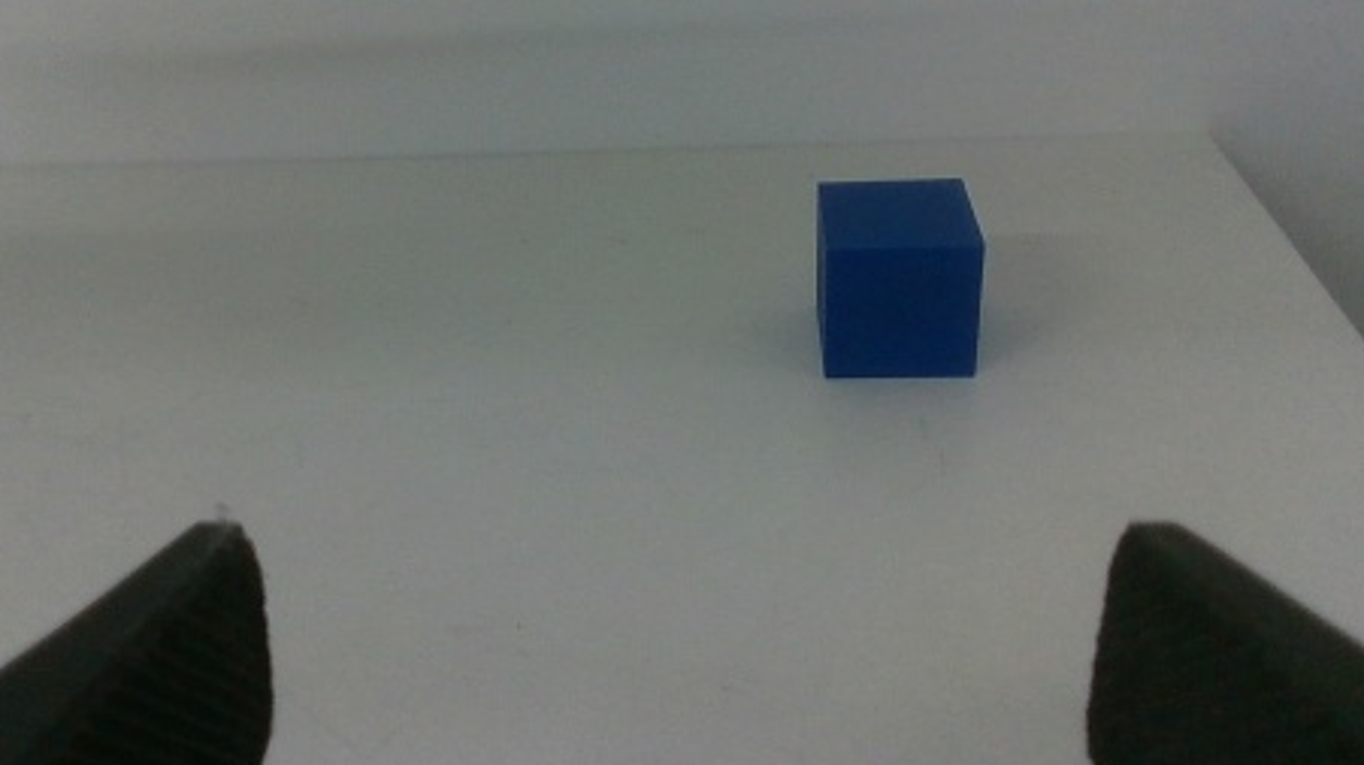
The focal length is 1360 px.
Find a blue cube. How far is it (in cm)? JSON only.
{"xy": [902, 279], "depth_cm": 43.4}
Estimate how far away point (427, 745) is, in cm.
32.9
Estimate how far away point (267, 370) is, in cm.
49.0
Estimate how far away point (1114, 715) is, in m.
0.115
